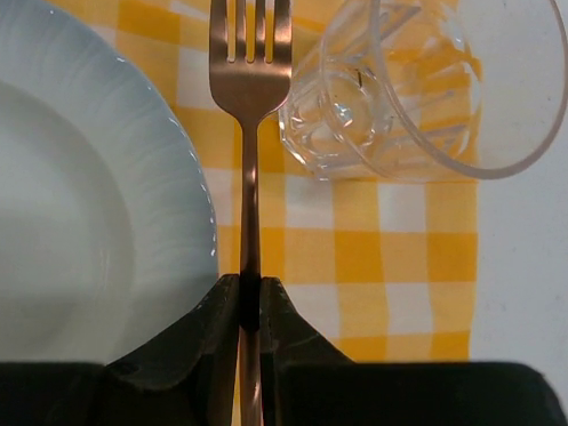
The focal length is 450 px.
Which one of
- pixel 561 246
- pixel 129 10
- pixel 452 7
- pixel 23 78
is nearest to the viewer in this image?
pixel 23 78

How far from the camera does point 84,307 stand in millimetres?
153

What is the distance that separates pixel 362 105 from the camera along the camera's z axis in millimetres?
204

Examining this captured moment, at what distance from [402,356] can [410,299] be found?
0.192 metres

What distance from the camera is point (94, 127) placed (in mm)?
144

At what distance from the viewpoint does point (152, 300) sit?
0.492 ft

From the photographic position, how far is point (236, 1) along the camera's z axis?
0.432 ft

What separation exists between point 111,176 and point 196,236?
35 millimetres

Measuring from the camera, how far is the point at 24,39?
0.433 feet

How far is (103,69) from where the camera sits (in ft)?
0.460

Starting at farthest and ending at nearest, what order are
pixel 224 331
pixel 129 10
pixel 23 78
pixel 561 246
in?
pixel 561 246 > pixel 129 10 > pixel 23 78 > pixel 224 331

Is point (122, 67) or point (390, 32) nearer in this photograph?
point (122, 67)

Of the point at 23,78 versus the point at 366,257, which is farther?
the point at 366,257

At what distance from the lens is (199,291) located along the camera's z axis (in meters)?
0.151

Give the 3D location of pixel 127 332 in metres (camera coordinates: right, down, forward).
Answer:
(-0.053, 0.040, 0.149)

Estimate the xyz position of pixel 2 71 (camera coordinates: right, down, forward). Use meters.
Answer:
(-0.086, -0.043, 0.134)

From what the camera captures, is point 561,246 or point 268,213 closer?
point 268,213

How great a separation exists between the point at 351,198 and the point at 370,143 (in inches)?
1.15

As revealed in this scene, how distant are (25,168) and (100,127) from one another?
0.100 ft

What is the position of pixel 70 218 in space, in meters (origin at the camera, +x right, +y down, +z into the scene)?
(-0.074, 0.002, 0.153)

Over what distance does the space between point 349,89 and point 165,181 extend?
0.099m

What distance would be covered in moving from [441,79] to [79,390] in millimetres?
223

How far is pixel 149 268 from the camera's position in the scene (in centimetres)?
15.1
